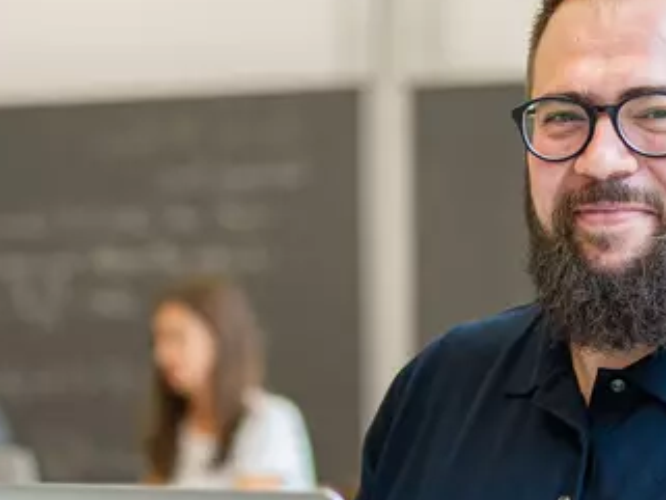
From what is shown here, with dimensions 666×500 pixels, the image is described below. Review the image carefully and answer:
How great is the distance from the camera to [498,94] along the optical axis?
21.8ft

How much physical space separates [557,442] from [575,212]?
198 millimetres

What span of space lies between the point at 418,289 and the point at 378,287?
145 mm

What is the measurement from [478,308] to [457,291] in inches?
3.3

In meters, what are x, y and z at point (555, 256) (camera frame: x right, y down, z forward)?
(0.19, 0.01, 1.81)

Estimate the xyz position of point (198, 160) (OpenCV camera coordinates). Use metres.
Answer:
(-0.44, -0.29, 6.85)

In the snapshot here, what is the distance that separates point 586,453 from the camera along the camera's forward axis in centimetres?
177

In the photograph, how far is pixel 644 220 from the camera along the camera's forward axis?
177 cm

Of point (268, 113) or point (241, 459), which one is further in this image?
point (268, 113)

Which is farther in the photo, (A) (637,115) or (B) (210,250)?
(B) (210,250)

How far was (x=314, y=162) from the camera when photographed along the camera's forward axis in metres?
6.75

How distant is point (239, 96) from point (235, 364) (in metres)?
2.19

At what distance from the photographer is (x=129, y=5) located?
23.1ft

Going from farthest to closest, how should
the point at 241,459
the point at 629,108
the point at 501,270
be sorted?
the point at 501,270 → the point at 241,459 → the point at 629,108

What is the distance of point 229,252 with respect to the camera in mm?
6799

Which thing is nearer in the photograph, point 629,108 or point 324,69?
point 629,108

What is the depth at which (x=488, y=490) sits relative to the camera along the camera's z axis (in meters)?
1.82

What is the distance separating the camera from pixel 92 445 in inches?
270

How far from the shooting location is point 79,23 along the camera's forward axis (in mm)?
7059

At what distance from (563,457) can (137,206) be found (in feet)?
16.9

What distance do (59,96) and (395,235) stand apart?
4.07 feet

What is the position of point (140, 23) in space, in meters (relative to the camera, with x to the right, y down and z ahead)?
(-0.65, -0.76, 7.02)

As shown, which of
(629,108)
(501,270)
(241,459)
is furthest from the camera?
(501,270)
